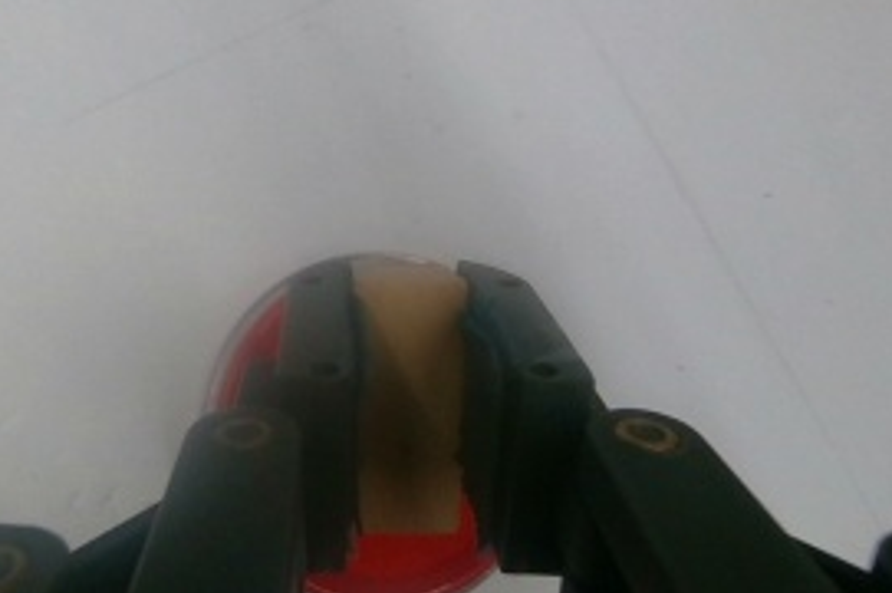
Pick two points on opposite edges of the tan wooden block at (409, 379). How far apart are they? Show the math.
Physical size ≈ 4.0 cm
Opposite edges: (409, 261), (409, 535)
Apparent size = 535 - 261 = 274 px
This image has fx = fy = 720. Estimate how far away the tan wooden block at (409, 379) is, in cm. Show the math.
Distance = focal length · physical size / apparent size = 720 · 4.0 / 274 = 10.5 cm
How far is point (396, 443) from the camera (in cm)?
10.2
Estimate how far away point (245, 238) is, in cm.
17.1
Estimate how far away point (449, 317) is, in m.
0.101
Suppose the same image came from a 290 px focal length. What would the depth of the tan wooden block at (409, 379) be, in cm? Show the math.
Distance = focal length · physical size / apparent size = 290 · 4.0 / 274 = 4.2 cm
